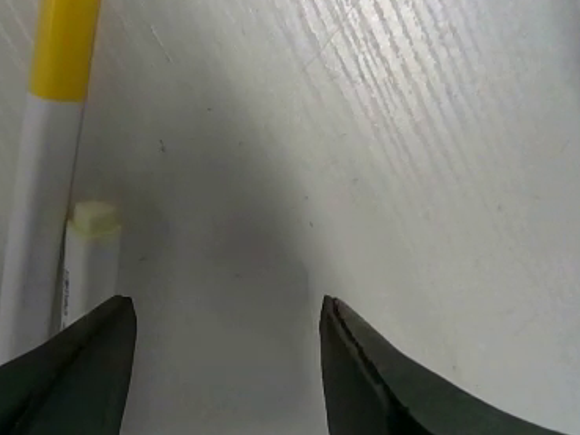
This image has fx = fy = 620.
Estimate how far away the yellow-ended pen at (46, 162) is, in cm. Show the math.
Physical size ~ 1.3 cm
Opposite edges: (18, 158), (73, 166)
Size in the image = sqrt((73 - 18)**2 + (166 - 158)**2) = 56 px
Distance = focal length * physical size / size in the image = 620 * 1.3 / 56 = 14.4 cm
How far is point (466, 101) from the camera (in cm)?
14.9
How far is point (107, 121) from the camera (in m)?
0.15
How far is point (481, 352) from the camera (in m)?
0.17
